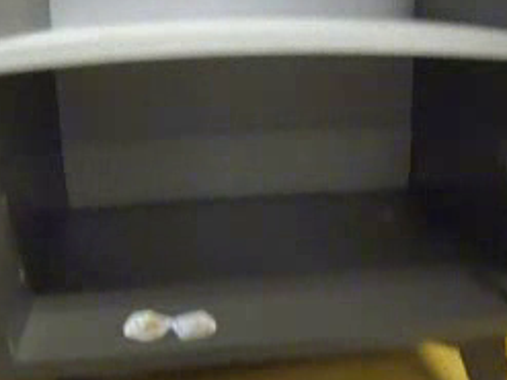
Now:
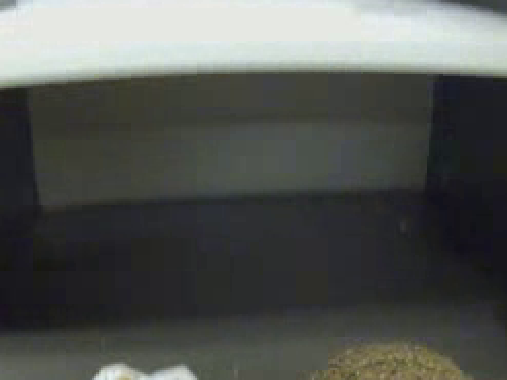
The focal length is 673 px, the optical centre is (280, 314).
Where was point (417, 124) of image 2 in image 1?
[400, 127]
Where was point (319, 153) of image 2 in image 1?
[315, 158]
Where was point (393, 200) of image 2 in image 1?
[380, 195]
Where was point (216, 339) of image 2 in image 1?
[230, 292]
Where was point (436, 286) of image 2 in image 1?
[419, 256]
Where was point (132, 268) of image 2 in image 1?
[155, 249]
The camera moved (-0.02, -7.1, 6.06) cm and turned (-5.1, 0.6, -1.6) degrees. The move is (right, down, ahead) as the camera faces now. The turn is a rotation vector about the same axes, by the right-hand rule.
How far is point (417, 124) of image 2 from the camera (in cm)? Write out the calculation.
Match in image 1: (400, 127)
Lens distortion: too large to triangulate
Depth ≈ 55.4 cm
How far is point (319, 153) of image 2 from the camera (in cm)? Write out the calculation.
Match in image 1: (315, 158)
Lens distortion: too large to triangulate
Depth ≈ 56.2 cm
